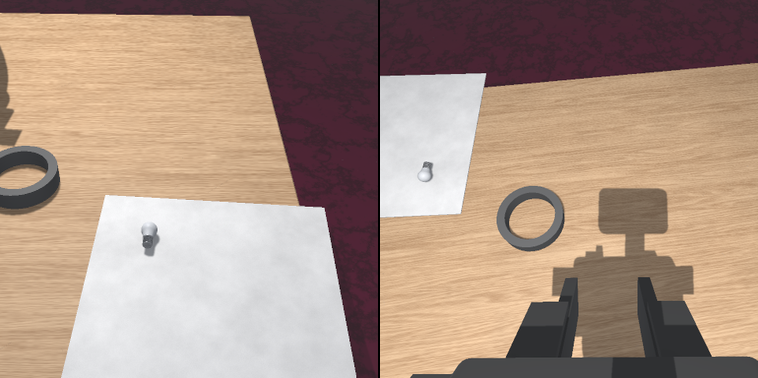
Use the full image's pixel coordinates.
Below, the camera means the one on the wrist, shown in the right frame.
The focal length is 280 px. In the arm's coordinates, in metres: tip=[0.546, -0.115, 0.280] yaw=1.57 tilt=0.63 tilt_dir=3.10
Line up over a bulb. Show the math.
Bulb: at (425, 172)
Going straight down, the gripper lands at: (602, 315)
Offset right in the image ≈ -0.291 m
Offset up in the image ≈ 0.214 m
Image right, in the arm's axes = (cos(yaw), sin(yaw)) = (cos(1.57), sin(1.57)) = (0.001, 1.000)
Image up, in the arm's axes = (-sin(yaw), cos(yaw)) = (-1.000, 0.001)
Move = offset right × image right + offset up × image up = -0.291 × (0.001, 1.000) + 0.214 × (-1.000, 0.001) = (-0.214, -0.291) m
Target = tip + move = (0.546, -0.115) + (-0.214, -0.291) = (0.332, -0.406) m
Length of the move = √((-0.214)² + (-0.291)²) = 0.361 m
Lined up before moving (within 0.02 m)? 0.361 ≥ 0.02, so no
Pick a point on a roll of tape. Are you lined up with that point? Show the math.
Roll of tape: at (520, 198)
Going straight down, the gripper lands at: (602, 315)
Offset right in the image ≈ -0.132 m
Offset up in the image ≈ 0.171 m
Image right, in the arm's axes = (cos(yaw), sin(yaw)) = (cos(1.57), sin(1.57)) = (0.001, 1.000)
Image up, in the arm's axes = (-sin(yaw), cos(yaw)) = (-1.000, 0.001)
Move = offset right × image right + offset up × image up = -0.132 × (0.001, 1.000) + 0.171 × (-1.000, 0.001) = (-0.171, -0.132) m
Target = tip + move = (0.546, -0.115) + (-0.171, -0.132) = (0.375, -0.247) m
Length of the move = √((-0.171)² + (-0.132)²) = 0.216 m
Lined up (within 0.02 m)? 0.216 ≥ 0.02, so no
